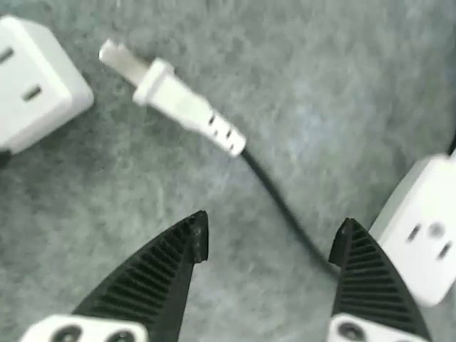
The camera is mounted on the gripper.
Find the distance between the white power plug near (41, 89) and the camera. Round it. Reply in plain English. Around 9 cm.
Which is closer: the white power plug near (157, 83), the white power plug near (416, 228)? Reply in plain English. The white power plug near (157, 83) sits closer.
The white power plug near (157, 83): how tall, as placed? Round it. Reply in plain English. It's 2 cm tall.
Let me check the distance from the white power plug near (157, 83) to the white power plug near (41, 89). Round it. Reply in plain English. My estimate is 3 cm.
